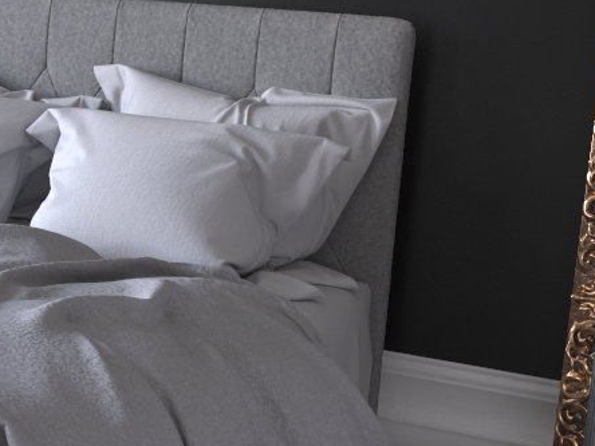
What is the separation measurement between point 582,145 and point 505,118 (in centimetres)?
22

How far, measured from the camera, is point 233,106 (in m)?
3.25

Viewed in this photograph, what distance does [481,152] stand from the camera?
3.40m

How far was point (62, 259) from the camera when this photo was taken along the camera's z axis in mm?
2645

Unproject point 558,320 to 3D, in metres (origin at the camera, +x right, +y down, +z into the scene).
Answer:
(0.73, 0.27, 3.39)

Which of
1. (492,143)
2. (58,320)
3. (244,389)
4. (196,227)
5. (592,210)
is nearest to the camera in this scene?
(58,320)

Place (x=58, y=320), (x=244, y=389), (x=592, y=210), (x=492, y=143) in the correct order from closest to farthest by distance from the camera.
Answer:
(x=58, y=320) → (x=244, y=389) → (x=592, y=210) → (x=492, y=143)

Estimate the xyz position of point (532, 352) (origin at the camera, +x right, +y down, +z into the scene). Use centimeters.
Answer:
(66, 37, 342)

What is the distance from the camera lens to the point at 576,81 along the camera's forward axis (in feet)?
10.8

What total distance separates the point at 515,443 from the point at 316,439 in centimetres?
122

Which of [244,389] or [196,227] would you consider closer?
[244,389]

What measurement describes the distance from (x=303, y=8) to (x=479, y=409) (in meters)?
1.27

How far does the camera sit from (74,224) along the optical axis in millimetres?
2909

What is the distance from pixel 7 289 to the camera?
2.35 metres

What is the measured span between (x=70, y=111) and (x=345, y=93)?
76 centimetres

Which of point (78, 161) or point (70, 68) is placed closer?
point (78, 161)

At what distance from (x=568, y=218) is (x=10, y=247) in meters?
1.57

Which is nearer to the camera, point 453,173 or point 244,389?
point 244,389

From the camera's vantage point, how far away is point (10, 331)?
6.65 ft

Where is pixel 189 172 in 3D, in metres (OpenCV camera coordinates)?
(-0.27, -0.13, 2.92)

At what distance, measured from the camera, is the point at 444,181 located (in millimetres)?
3442

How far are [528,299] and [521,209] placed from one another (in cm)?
26

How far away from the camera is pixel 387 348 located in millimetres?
3557
